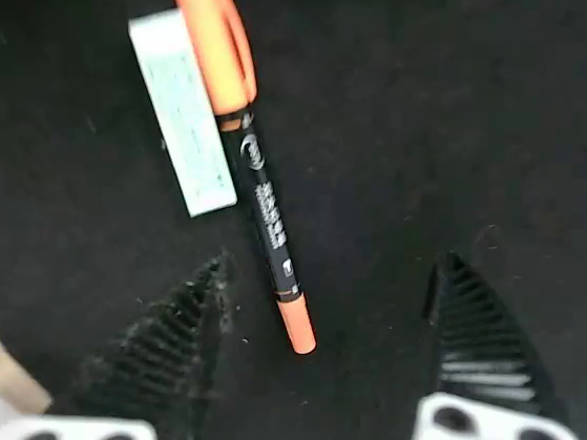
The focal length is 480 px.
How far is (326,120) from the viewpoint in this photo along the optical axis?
17.1 cm

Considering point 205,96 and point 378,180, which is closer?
point 205,96

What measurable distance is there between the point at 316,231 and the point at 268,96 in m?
0.06

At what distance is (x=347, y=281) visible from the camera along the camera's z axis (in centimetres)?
19.6

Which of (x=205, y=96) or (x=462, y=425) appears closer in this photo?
(x=462, y=425)

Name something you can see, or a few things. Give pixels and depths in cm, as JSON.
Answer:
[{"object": "orange-capped black pen", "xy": [255, 201], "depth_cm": 16.4}, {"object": "pale green rectangular eraser block", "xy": [183, 117], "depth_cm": 14.2}]

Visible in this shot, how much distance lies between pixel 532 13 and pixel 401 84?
57 millimetres

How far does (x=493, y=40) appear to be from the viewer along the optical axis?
0.18 meters

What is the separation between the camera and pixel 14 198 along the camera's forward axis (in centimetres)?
15.3

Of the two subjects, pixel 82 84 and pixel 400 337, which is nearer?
pixel 82 84

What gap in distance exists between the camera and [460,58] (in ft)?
0.58

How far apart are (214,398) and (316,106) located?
0.407 ft

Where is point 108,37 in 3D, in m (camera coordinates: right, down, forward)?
(-0.057, -0.057, 0.145)

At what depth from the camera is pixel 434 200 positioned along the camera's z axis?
0.19m

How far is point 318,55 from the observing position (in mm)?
163

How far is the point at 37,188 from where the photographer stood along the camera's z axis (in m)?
0.15

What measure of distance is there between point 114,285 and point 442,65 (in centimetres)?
14.4

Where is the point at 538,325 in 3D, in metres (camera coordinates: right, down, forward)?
(0.114, 0.049, 0.229)
